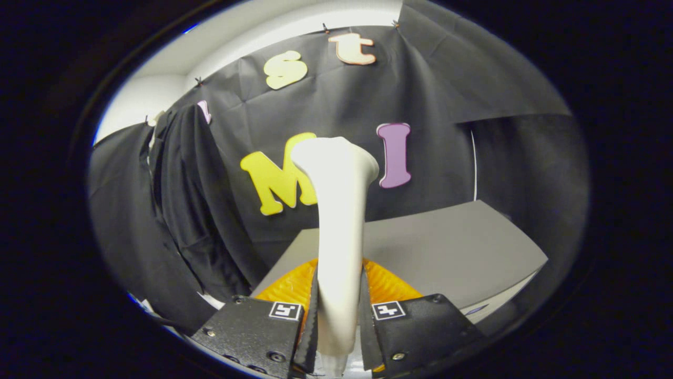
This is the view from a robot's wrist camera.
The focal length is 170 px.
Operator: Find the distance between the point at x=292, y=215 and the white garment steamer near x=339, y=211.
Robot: approx. 619 mm
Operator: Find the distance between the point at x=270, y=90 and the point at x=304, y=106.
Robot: approx. 201 mm
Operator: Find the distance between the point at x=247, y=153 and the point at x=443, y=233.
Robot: approx. 751 mm
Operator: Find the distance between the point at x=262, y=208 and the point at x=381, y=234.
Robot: approx. 565 mm
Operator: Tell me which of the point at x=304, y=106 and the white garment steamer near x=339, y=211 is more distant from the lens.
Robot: the point at x=304, y=106
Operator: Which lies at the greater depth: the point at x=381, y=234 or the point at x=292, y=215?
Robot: the point at x=292, y=215
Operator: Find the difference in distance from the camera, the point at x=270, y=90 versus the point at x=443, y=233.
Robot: approx. 278 mm
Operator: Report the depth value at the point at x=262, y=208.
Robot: approx. 697 mm
